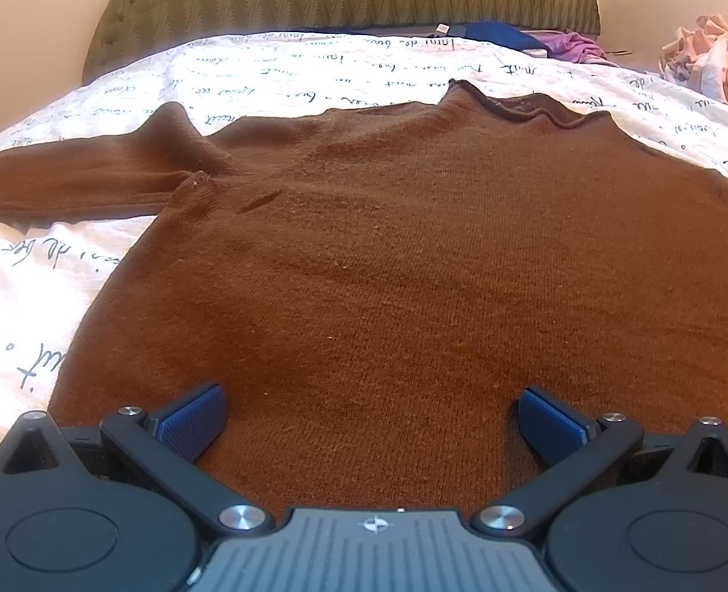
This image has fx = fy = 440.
How far is point (123, 229) from where the picture was taken? Use mm. Number only.

216

how far is point (467, 407) from point (202, 68) in real life
Use mm. Number only.

455

Which one is more in the foreground, the brown knit sweater at (428, 255) or point (164, 400)?

point (164, 400)

